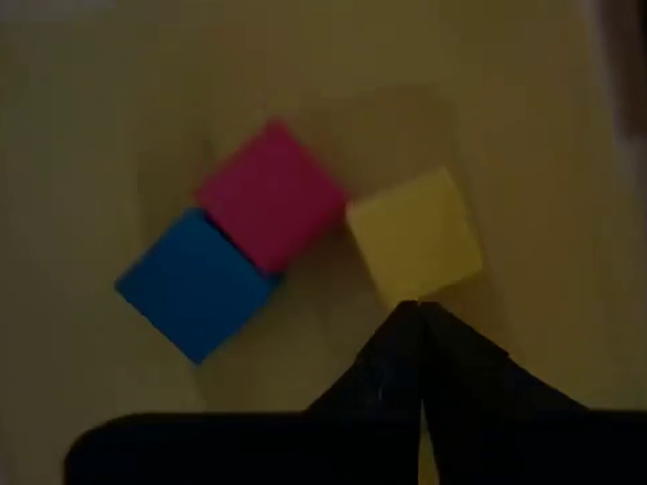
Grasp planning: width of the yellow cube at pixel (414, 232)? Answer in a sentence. From the image, the width of the yellow cube at pixel (414, 232) is estimated at 0.031m.
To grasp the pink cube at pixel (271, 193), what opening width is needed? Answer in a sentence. The pink cube at pixel (271, 193) measures 0.030m across.
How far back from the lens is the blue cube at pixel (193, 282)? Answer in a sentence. In camera coordinates, the blue cube at pixel (193, 282) has a depth of 0.115m.
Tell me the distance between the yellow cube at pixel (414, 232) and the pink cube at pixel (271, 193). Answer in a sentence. Between the yellow cube at pixel (414, 232) and the pink cube at pixel (271, 193), the distance is 0.039m.
